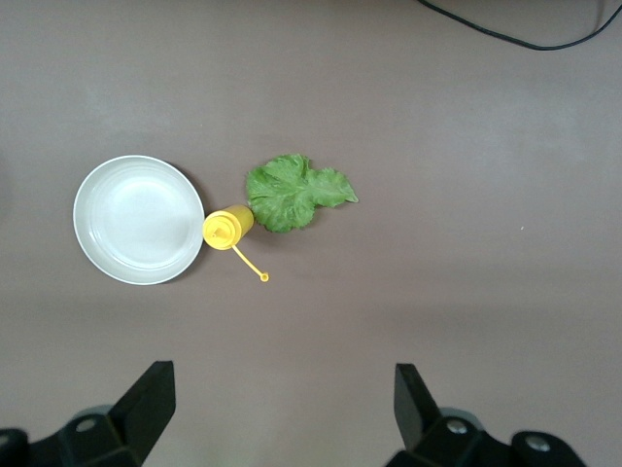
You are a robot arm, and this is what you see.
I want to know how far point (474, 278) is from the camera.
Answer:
62.1 centimeters
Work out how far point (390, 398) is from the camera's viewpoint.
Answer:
65.3 centimeters
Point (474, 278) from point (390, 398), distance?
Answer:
25.3 centimeters
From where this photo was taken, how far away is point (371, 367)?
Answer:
64.3 centimeters
